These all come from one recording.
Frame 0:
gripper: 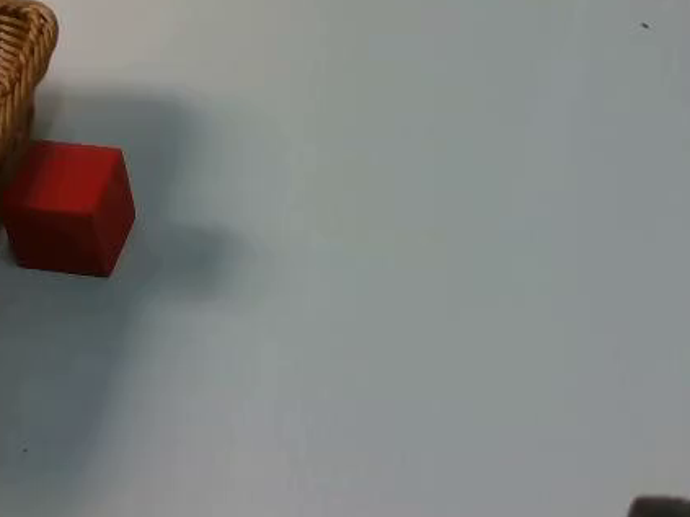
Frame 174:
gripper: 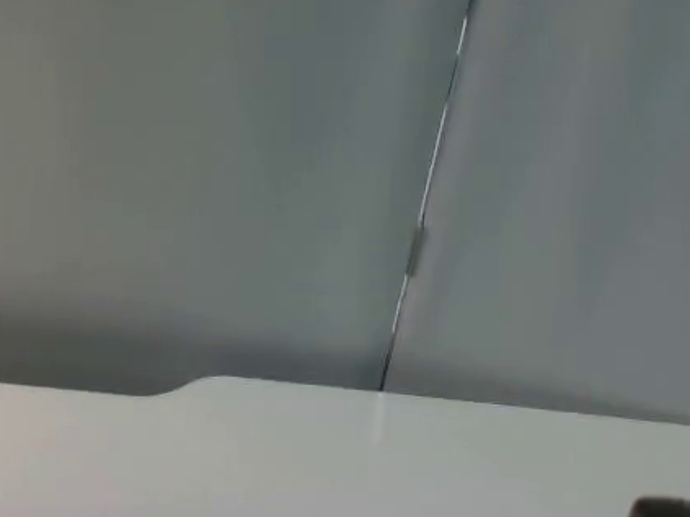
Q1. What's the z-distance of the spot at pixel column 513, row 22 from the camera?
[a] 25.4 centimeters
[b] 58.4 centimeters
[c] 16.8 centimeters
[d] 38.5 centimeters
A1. b

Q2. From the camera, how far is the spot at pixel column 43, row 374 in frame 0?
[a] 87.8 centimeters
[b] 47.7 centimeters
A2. b

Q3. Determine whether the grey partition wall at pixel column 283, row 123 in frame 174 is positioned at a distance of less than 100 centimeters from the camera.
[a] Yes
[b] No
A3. a

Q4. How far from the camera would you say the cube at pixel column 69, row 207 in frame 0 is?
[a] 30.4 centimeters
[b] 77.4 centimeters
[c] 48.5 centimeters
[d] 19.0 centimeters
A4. c

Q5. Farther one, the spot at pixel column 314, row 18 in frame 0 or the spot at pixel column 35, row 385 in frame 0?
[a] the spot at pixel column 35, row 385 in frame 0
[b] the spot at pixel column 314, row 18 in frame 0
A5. b

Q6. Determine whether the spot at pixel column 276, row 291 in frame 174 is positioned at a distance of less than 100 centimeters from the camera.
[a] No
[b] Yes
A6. b

